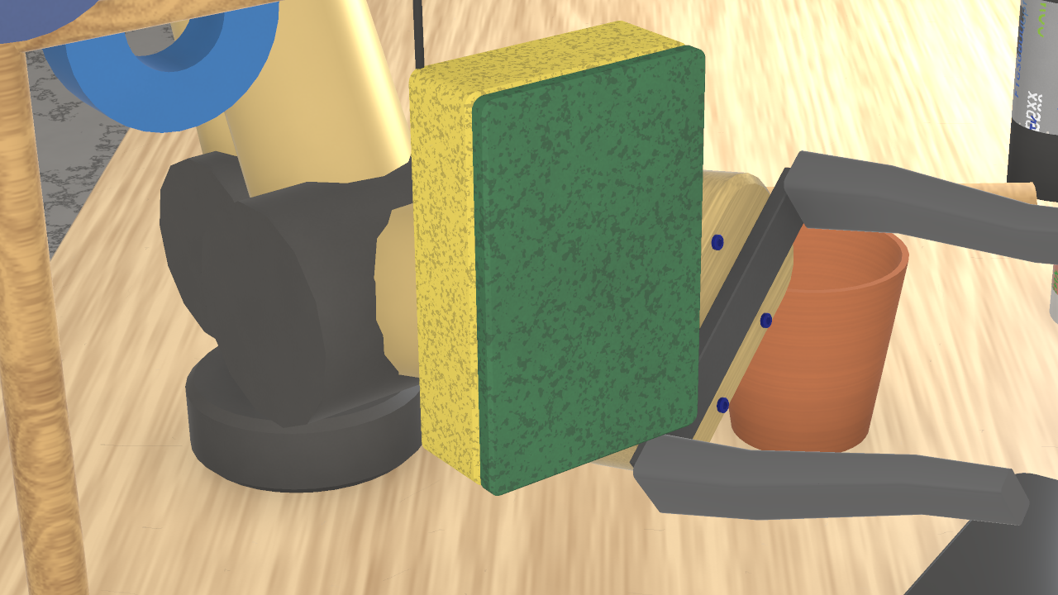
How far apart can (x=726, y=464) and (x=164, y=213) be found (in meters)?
0.386

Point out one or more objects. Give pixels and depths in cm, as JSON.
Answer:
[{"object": "cup", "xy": [823, 345], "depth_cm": 92.2}]

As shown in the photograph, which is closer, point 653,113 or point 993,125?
point 653,113

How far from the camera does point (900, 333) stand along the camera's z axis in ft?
3.503

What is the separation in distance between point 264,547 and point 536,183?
408 millimetres

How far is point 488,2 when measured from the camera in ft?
5.225

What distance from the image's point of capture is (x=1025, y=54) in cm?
120.3

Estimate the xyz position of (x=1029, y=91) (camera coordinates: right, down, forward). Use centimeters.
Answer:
(27.9, -11.5, 120.6)

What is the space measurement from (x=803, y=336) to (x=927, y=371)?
133 millimetres

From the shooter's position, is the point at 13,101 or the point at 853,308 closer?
the point at 13,101

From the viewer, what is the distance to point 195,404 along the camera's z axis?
37.09 inches

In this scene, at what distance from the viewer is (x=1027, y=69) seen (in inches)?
47.41

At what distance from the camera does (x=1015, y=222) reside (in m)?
0.634

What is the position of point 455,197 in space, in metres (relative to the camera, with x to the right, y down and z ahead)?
(-0.018, -0.024, 0.525)

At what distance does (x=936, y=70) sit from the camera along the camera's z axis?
4.703 feet

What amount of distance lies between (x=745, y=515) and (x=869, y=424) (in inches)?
13.88

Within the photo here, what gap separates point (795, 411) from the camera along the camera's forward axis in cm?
94.1

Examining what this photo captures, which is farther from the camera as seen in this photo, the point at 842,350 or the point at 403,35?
the point at 403,35
